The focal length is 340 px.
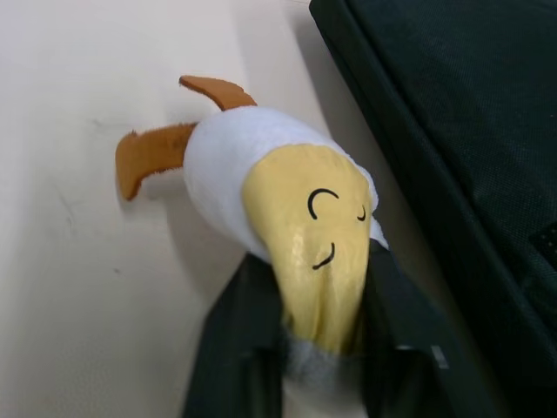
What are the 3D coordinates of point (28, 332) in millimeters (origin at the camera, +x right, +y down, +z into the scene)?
(-63, 31, 84)

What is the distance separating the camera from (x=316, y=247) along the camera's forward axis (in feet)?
0.216

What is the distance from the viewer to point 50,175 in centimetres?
11.0

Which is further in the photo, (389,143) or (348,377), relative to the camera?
(389,143)

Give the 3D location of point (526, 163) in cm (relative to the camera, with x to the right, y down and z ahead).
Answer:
(8.1, -1.5, 11.0)

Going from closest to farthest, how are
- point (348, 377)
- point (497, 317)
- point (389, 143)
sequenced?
point (348, 377), point (497, 317), point (389, 143)

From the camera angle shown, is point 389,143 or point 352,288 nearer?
point 352,288

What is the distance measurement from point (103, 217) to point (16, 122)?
5.0 cm

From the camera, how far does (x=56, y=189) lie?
10.8 cm

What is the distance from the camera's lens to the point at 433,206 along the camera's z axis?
0.111 meters

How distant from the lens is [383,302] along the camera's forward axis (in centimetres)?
6.0

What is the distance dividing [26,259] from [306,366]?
0.083 m

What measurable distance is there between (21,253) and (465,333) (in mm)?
137

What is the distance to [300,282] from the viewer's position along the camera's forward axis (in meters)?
0.063

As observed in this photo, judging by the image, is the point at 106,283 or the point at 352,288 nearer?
the point at 352,288

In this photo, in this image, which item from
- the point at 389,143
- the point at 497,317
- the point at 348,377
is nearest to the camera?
the point at 348,377

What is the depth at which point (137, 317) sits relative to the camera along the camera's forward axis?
0.303ft

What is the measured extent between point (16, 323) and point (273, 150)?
78 mm

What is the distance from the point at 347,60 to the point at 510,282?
4.52 inches

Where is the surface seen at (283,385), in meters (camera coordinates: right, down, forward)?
(0.001, 0.033, 0.063)

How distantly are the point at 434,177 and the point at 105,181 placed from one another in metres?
0.108

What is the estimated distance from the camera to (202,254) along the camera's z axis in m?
0.106

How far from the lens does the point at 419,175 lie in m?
0.116
